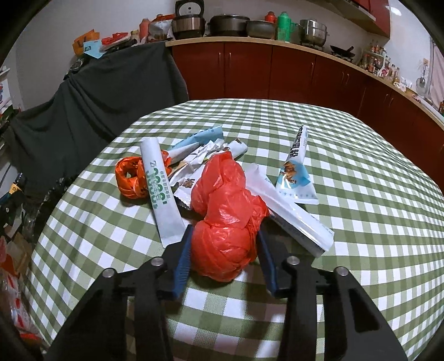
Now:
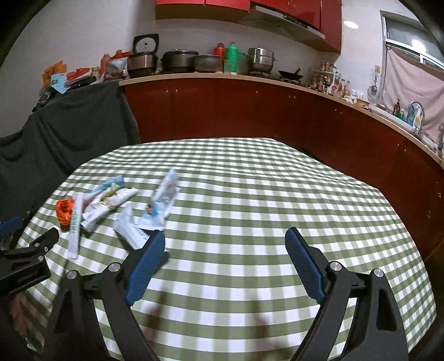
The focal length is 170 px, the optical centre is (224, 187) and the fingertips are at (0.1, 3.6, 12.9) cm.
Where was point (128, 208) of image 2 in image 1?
[259, 170]
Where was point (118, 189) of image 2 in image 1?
[224, 143]
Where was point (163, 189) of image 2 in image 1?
[304, 148]
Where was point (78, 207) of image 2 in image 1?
[161, 165]
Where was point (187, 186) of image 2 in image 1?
[308, 150]
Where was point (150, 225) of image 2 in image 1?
[298, 197]
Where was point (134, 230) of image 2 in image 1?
[292, 205]
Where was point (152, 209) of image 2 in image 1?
[297, 174]
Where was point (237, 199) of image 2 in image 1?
[358, 172]
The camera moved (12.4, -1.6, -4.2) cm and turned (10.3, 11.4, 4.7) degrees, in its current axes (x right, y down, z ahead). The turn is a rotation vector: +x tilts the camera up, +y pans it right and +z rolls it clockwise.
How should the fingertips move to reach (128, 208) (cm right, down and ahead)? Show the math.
Same point in image 1: (259, 170)
Lens distortion: too large to triangulate
Estimated depth ≈ 19.3 cm
Right of the camera ≈ -12.4 cm
Down from the camera ≈ 2.7 cm
Offset = (right, down, depth) - fingertips = (-12.4, 2.7, 19.3) - (0.1, 3.6, 12.9) = (-12.5, -0.9, 6.4) cm
Would the fingertips close on that exact spot? no
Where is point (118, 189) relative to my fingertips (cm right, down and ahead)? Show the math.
Same point in image 1: (224, 143)
Lens distortion: too large to triangulate
Estimated depth ≈ 23.3 cm
Right of the camera ≈ -16.8 cm
Down from the camera ≈ 0.4 cm
Offset = (right, down, depth) - fingertips = (-16.8, 0.4, 23.3) - (0.1, 3.6, 12.9) = (-16.9, -3.2, 10.4) cm
Would the fingertips close on that exact spot? no
